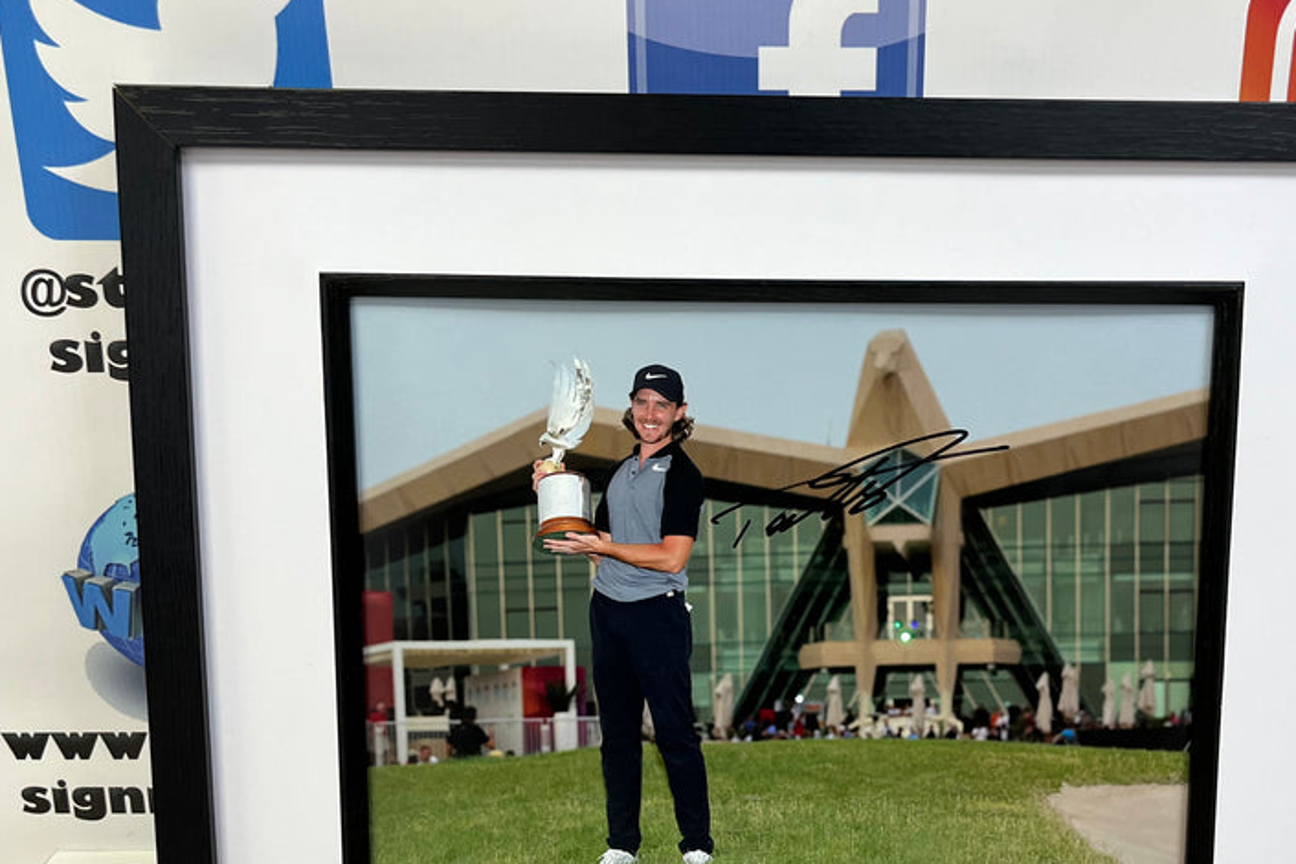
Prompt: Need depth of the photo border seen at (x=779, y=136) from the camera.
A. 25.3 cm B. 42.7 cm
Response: B. 42.7 cm

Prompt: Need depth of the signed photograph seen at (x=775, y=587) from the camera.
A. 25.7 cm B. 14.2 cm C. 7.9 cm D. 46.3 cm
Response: D. 46.3 cm

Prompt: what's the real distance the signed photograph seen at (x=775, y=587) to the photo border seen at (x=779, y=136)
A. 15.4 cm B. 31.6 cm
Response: A. 15.4 cm

